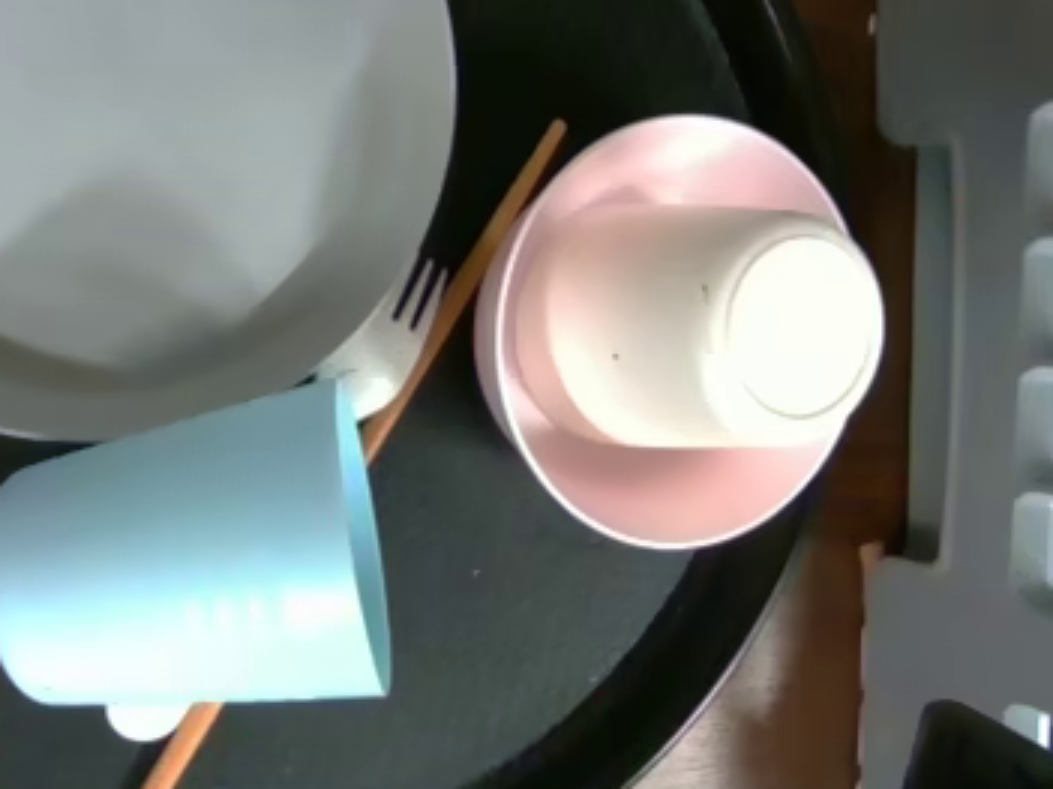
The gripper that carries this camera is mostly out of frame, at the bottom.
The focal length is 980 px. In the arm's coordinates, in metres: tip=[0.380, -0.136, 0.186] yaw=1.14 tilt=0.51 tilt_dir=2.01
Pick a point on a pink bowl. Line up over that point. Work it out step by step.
Pink bowl: pixel (664, 499)
Where the gripper would land: (256, 548)
Error right in the image ~ 0.126 m
Error up in the image ~ -0.003 m
Image right, in the arm's axes = (cos(yaw), sin(yaw)) = (cos(1.14), sin(1.14)) = (0.418, 0.909)
Image up, in the arm's axes = (-sin(yaw), cos(yaw)) = (-0.909, 0.418)
Move = error right * image right + error up * image up = 0.126 * (0.418, 0.909) + (-0.003) * (-0.909, 0.418) = (0.055, 0.113) m
New position = tip + move = (0.380, -0.136) + (0.055, 0.113) = (0.435, -0.023) m
Length of the move = sqrt(0.055**2 + 0.113**2) = 0.126 m
Lined up to begin with (within 0.02 m)? 0.126 >= 0.02, so no
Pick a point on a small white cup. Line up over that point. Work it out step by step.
Small white cup: pixel (697, 310)
Where the gripper would land: (256, 548)
Error right in the image ~ 0.107 m
Error up in the image ~ 0.050 m
Image right, in the arm's axes = (cos(yaw), sin(yaw)) = (cos(1.14), sin(1.14)) = (0.418, 0.909)
Image up, in the arm's axes = (-sin(yaw), cos(yaw)) = (-0.909, 0.418)
Move = error right * image right + error up * image up = 0.107 * (0.418, 0.909) + 0.050 * (-0.909, 0.418) = (-0.001, 0.118) m
New position = tip + move = (0.380, -0.136) + (-0.001, 0.118) = (0.379, -0.018) m
Length of the move = sqrt((-0.001)**2 + 0.118**2) = 0.118 m
Lined up to begin with (within 0.02 m)? 0.118 >= 0.02, so no
